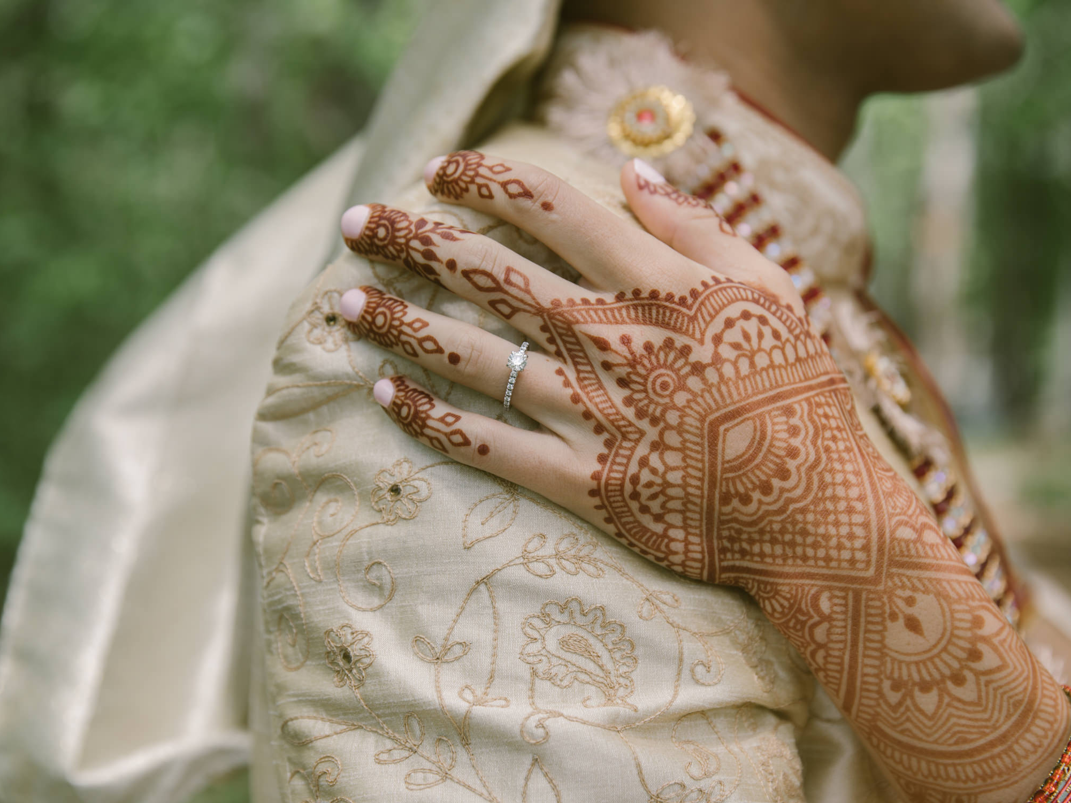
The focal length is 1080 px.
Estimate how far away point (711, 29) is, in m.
0.357
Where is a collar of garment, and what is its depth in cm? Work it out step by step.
Location: (704, 147)
Opposite edges: (555, 46), (867, 251)
Size in the image = √((867 - 555)² + (251 - 46)²) = 373 px
Real size ≈ 12.0 cm
Distance = focal length · real size / size in the image = 1080 · 12.0 / 373 = 34.7 cm
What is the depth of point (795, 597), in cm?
28.4
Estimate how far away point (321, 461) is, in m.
0.298
